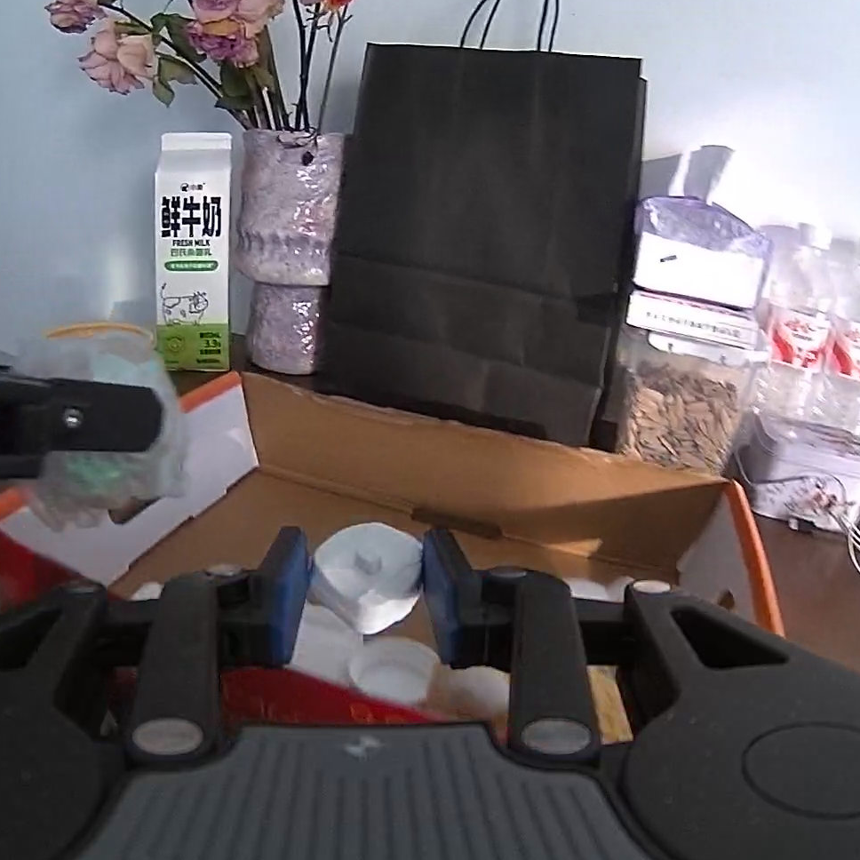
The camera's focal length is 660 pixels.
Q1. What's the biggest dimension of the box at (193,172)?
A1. ~9.2 inches

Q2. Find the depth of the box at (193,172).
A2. ~23.0 inches

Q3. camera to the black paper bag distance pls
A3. ~21.1 inches

